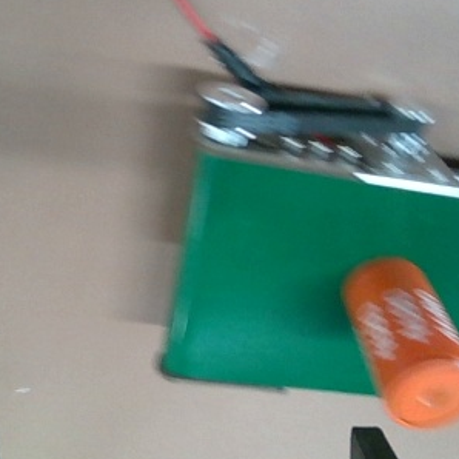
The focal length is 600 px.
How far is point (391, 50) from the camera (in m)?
0.33
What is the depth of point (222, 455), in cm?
51.1
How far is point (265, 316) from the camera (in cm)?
33.8
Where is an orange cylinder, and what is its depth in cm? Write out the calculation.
Position in the image: (424, 371)
Opposite edges: (376, 260), (448, 422)
Size in pixels = √((448 - 376)² + (422 - 260)²) = 177 px
Physical size ≈ 8.7 cm
Depth = focal length · physical size / size in pixels = 600 · 8.7 / 177 = 29.5 cm
